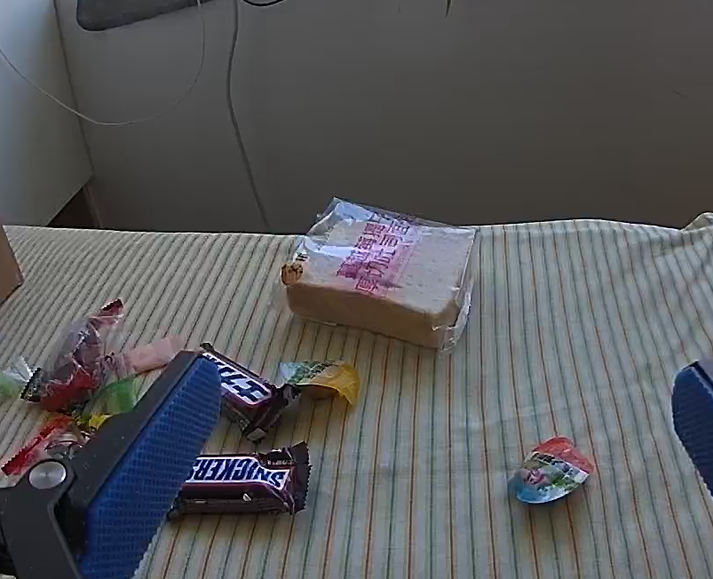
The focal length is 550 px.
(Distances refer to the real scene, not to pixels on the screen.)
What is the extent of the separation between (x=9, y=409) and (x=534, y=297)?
1.190 feet

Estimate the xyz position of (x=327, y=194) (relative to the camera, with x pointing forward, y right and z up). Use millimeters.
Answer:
(777, -43, 134)

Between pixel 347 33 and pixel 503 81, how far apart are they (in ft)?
0.696

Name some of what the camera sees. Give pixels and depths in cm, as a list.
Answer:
- small blue-and-red jelly cup (550, 471): 23.3 cm
- bread (385, 281): 32.5 cm

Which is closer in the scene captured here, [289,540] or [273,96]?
[289,540]

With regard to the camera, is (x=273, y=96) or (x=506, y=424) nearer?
(x=506, y=424)

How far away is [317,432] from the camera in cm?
29.1

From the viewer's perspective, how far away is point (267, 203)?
0.800 meters

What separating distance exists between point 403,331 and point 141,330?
0.182 meters

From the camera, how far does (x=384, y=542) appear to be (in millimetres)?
236

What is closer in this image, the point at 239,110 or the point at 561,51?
the point at 561,51

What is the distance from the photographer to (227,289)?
39.0 cm

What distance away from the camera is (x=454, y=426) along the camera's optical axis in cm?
28.3

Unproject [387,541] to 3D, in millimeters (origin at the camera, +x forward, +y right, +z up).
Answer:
(235, 10, -117)

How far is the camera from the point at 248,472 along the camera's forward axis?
25.3 cm

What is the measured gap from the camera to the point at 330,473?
0.269m

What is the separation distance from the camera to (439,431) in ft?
0.922

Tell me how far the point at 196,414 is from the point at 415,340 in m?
0.232
